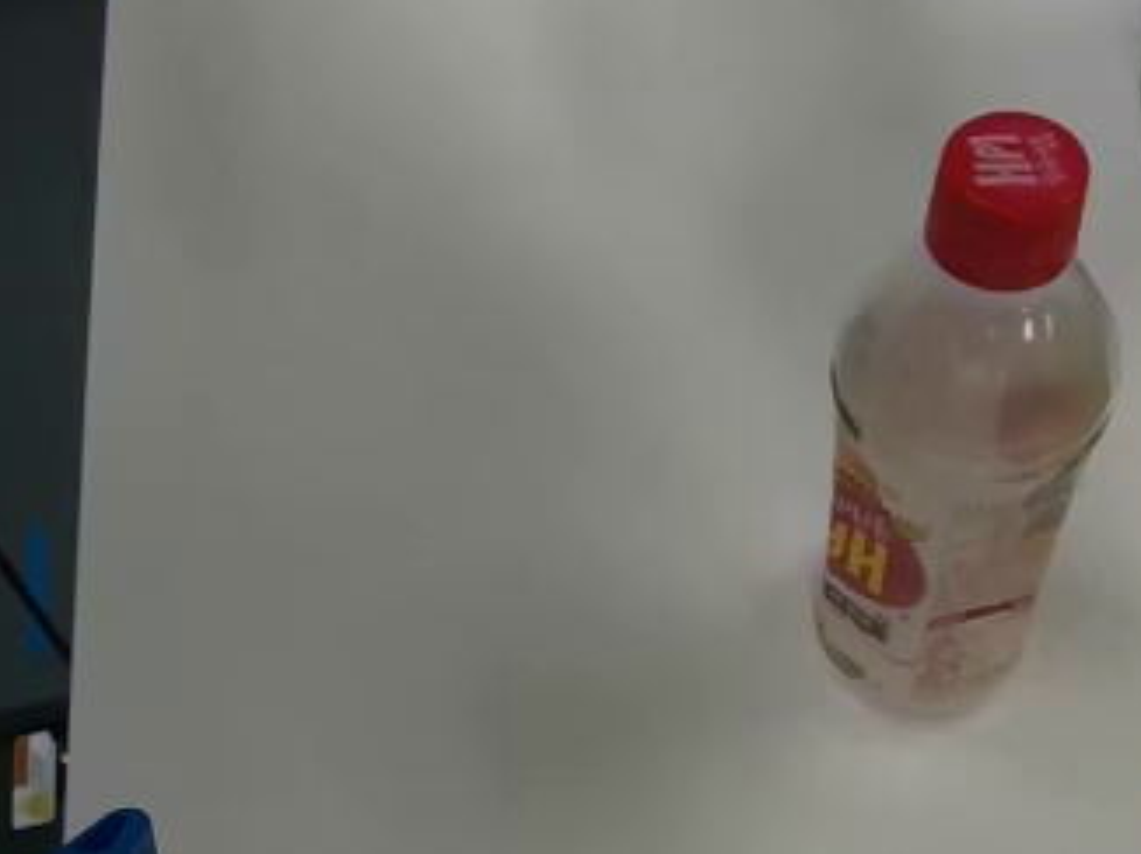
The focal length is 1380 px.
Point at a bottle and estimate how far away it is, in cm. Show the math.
Position in the image: (974, 393)
Endpoints: (835, 365), (1084, 457)
Apparent span = √((1084 − 835)² + (457 − 365)²) = 265 px
True span ≈ 6.1 cm
Distance = focal length × true span ÷ apparent span = 1380 × 6.1 ÷ 265 = 31.8 cm
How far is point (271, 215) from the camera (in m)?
0.556
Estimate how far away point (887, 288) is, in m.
0.311
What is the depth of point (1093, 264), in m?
0.530
